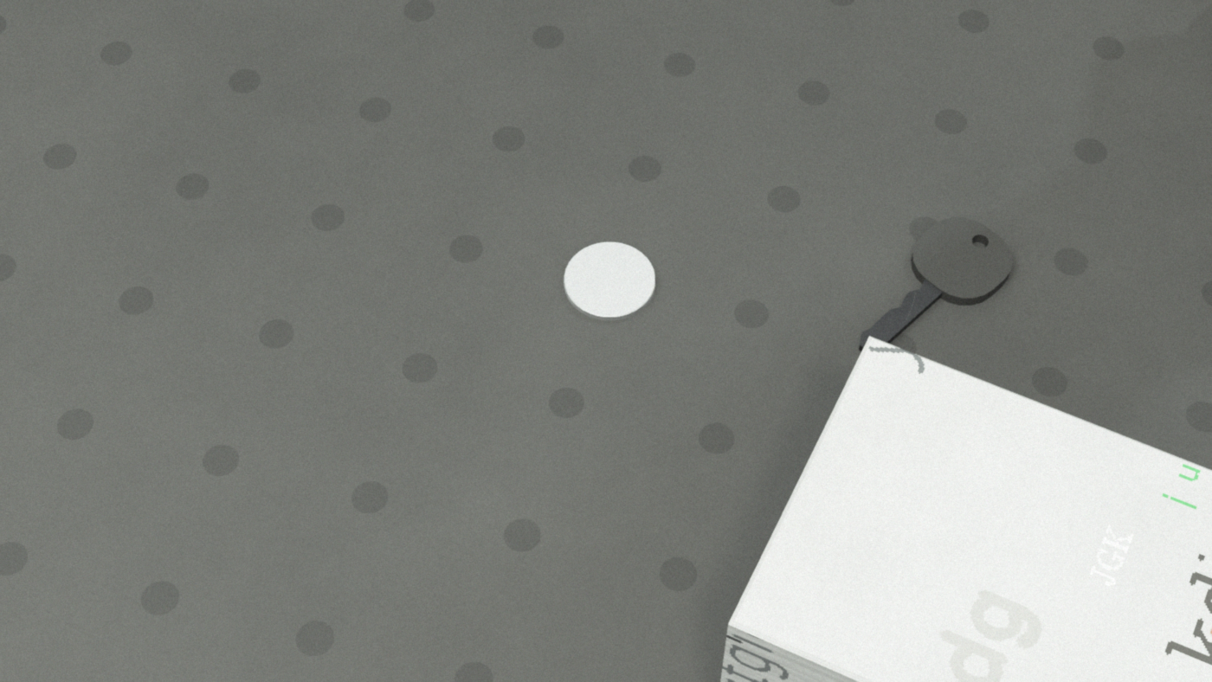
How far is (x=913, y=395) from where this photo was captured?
367mm

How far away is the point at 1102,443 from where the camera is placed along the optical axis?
0.361 metres

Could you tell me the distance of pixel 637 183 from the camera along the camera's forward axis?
0.481m

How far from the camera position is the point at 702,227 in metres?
0.473

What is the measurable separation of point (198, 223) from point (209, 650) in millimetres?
113

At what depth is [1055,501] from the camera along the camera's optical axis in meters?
0.354

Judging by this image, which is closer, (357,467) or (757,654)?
(757,654)

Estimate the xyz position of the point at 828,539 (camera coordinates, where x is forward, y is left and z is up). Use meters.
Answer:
(0.350, -0.040, -0.036)

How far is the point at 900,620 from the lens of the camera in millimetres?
341

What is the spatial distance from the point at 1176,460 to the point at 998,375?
0.306 feet

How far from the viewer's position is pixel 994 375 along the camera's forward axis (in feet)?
1.477

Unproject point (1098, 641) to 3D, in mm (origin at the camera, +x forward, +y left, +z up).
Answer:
(339, -86, -52)

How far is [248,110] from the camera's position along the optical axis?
49.3 centimetres

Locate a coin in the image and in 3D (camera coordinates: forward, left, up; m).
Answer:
[609,281], at (0.462, -0.001, 0.014)

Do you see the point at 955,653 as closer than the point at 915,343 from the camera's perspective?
Yes

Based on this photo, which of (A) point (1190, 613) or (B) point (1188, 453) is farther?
(B) point (1188, 453)

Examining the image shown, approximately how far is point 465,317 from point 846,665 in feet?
0.511

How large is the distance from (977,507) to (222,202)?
0.698ft
